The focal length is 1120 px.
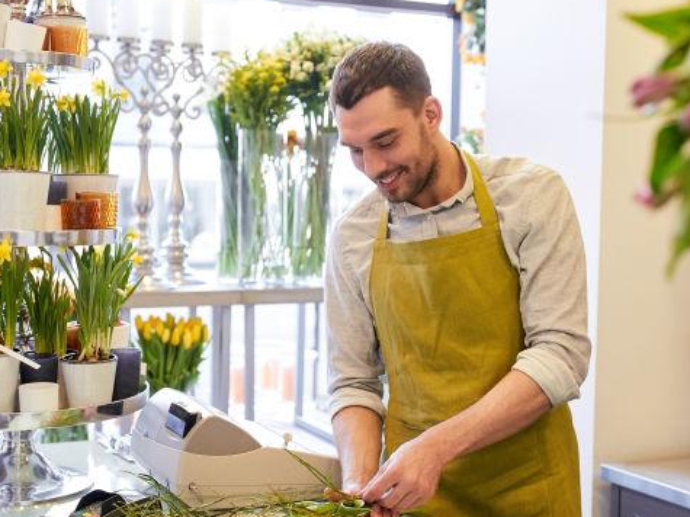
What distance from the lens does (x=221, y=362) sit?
3855 mm

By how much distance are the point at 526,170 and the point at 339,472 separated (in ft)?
2.53

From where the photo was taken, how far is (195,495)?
6.81 feet

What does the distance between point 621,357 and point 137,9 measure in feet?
6.34

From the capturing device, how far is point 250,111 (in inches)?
148

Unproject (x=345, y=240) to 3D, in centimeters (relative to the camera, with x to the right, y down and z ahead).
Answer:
(0, -4, 257)

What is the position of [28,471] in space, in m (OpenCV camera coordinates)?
(-0.70, 0.47, 2.45)

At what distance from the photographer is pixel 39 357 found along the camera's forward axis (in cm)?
233

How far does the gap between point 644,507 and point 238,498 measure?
4.34 ft

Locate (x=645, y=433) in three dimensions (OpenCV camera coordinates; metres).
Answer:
(0.84, 0.49, 3.14)

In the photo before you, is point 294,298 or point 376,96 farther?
point 294,298

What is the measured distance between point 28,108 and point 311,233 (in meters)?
1.71

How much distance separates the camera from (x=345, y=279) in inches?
101

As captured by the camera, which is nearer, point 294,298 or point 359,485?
point 359,485

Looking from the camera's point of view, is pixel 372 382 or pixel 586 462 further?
pixel 586 462

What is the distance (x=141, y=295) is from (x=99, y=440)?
0.68 m

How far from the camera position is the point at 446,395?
94.1 inches

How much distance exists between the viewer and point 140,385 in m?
2.47

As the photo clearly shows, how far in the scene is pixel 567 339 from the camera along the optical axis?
2.25 m

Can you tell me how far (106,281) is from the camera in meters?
2.35

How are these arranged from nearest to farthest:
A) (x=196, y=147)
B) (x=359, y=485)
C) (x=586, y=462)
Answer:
(x=359, y=485) → (x=586, y=462) → (x=196, y=147)

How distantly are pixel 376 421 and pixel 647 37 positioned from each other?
136 centimetres

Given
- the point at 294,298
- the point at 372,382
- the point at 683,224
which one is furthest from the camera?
the point at 294,298
